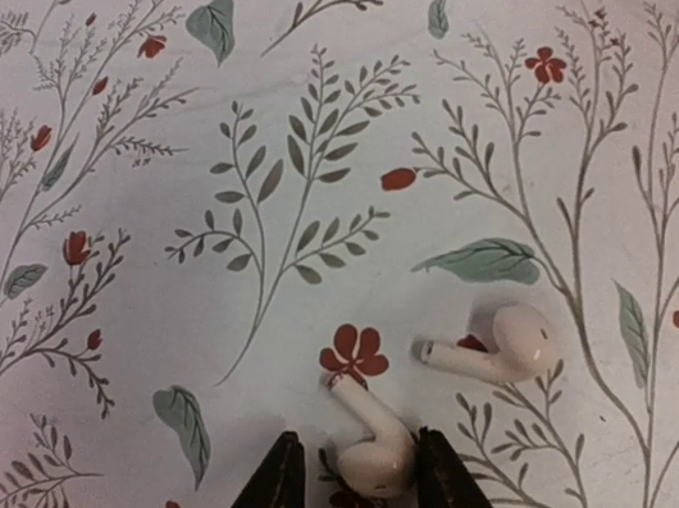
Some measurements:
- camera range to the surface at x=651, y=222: 102 millimetres
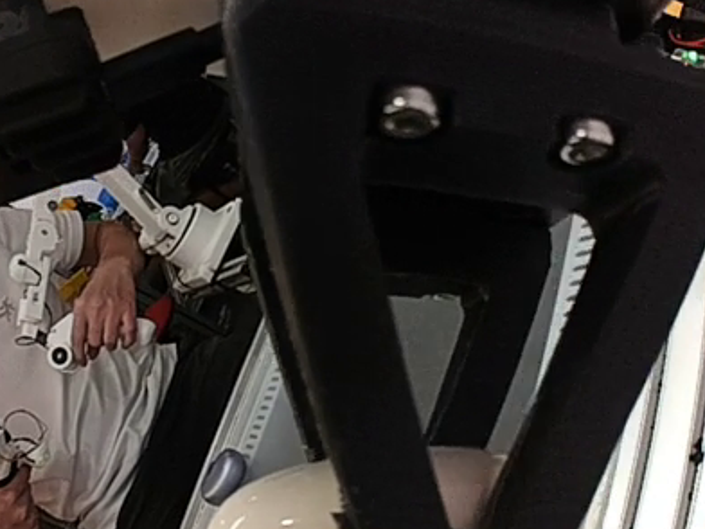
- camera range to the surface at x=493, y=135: 64 millimetres
